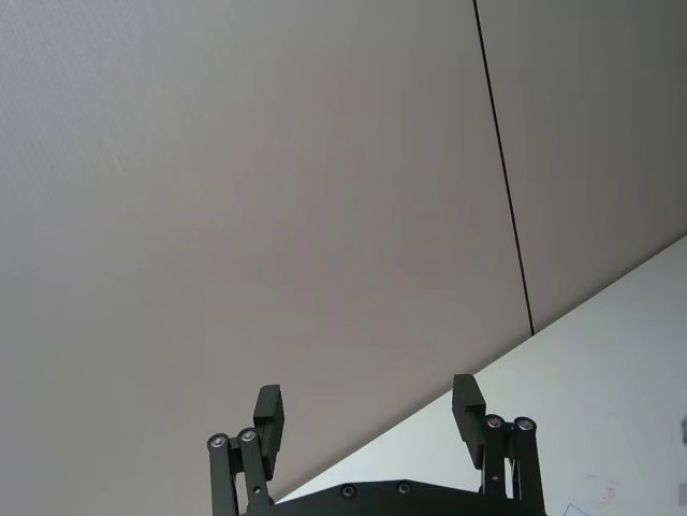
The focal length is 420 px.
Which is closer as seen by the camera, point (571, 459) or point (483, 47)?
point (571, 459)

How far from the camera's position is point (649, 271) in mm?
580

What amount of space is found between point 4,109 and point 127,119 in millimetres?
71

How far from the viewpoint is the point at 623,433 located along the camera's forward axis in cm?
35.3

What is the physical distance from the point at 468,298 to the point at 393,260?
0.362ft

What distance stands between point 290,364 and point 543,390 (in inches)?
10.01

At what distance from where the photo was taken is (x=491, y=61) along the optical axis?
0.444 meters

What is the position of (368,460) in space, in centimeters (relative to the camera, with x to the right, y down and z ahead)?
(2.2, 19.5, 39.2)

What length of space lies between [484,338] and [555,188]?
0.200 metres

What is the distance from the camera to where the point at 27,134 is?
0.278m

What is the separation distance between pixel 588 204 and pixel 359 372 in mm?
370

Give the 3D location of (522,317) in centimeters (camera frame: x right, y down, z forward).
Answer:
(21.4, 8.0, 50.9)

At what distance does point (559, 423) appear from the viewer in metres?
0.380

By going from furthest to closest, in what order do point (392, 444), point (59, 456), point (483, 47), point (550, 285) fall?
1. point (550, 285)
2. point (483, 47)
3. point (392, 444)
4. point (59, 456)

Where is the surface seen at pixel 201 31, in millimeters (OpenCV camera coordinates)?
(-109, -167, 319)

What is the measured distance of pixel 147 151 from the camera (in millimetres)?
311

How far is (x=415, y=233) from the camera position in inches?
16.79

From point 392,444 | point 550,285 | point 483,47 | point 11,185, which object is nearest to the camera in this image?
point 11,185

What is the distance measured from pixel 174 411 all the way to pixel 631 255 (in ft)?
2.018

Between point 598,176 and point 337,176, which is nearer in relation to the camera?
point 337,176

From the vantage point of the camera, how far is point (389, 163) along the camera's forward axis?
0.404 m

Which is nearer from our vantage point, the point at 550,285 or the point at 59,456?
the point at 59,456

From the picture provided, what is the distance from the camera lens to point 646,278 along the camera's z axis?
56.5 centimetres
